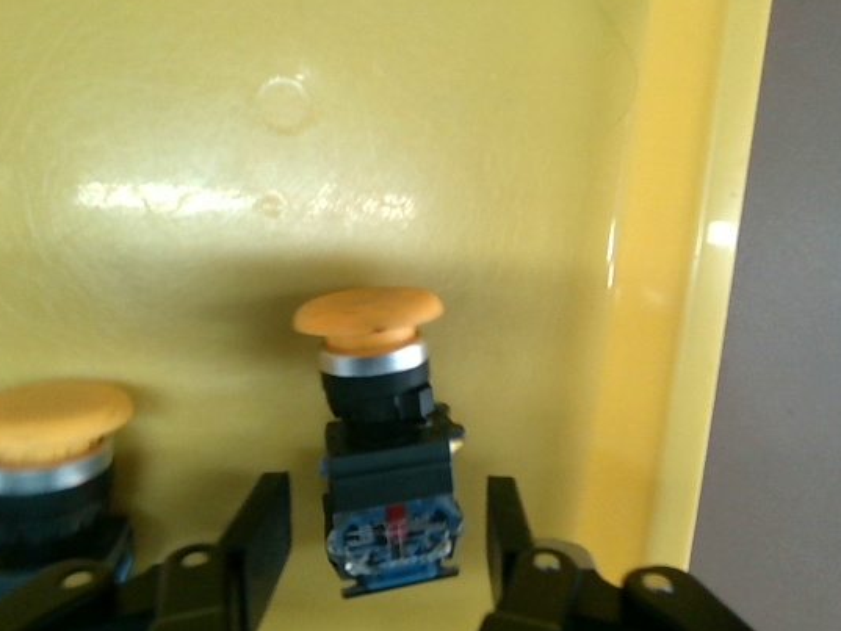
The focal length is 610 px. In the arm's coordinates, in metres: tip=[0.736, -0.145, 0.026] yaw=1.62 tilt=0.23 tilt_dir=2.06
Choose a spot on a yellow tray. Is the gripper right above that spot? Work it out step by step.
Yellow tray: at (678, 224)
Going straight down, the gripper lands at: (391, 509)
Gap right in the image ≈ 0.091 m
Gap up in the image ≈ 0.078 m
Image right, in the arm's axes = (cos(yaw), sin(yaw)) = (cos(1.62), sin(1.62)) = (-0.049, 0.999)
Image up, in the arm's axes = (-sin(yaw), cos(yaw)) = (-0.999, -0.049)
Move = gap right * image right + gap up * image up = 0.091 * (-0.049, 0.999) + 0.078 * (-0.999, -0.049) = (-0.082, 0.087) m
Goal = tip + move = (0.736, -0.145) + (-0.082, 0.087) = (0.654, -0.058) m
Length of the move = sqrt((-0.082)^2 + 0.087^2) = 0.120 m
Lined up (within 0.02 m)? 0.120 >= 0.02, so no
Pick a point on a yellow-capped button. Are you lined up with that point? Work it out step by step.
Yellow-capped button: at (384, 451)
Going straight down, the gripper lands at: (391, 509)
Gap right in the image ≈ -0.002 m
Gap up in the image ≈ 0.018 m
Image right, in the arm's axes = (cos(yaw), sin(yaw)) = (cos(1.62), sin(1.62)) = (-0.049, 0.999)
Image up, in the arm's axes = (-sin(yaw), cos(yaw)) = (-0.999, -0.049)
Move = gap right * image right + gap up * image up = -0.002 * (-0.049, 0.999) + 0.018 * (-0.999, -0.049) = (-0.018, -0.003) m
Goal = tip + move = (0.736, -0.145) + (-0.018, -0.003) = (0.718, -0.148) m
Length of the move = sqrt((-0.018)^2 + (-0.003)^2) = 0.018 m
Lined up (within 0.02 m)? 0.018 < 0.02, so yes
